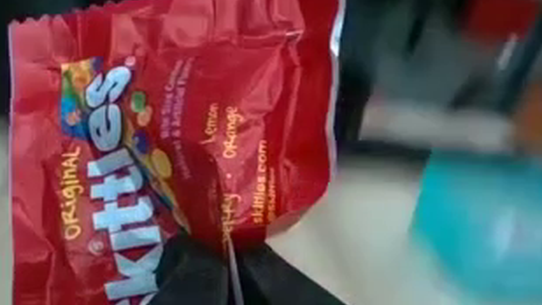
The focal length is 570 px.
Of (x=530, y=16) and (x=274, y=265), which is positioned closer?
(x=274, y=265)

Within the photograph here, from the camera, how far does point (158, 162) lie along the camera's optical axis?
0.109 m

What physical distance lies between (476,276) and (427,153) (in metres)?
0.251

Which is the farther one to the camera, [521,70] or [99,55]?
[521,70]

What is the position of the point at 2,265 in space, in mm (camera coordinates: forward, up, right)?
(363, -77, -182)

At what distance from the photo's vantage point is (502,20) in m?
3.532

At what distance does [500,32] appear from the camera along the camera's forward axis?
11.678 ft

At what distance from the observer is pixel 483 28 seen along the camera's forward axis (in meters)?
3.586

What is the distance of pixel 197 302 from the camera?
75mm

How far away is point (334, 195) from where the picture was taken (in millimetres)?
577

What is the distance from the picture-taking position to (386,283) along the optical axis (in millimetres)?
470

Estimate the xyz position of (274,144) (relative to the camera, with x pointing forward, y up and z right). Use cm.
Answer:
(10.5, 0.1, 0.0)

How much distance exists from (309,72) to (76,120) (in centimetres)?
4.9

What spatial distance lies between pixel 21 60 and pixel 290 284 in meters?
0.079

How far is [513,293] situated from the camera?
49.2 cm

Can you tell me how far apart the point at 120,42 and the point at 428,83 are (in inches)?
147.13

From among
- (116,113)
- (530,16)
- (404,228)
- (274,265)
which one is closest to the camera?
(274,265)
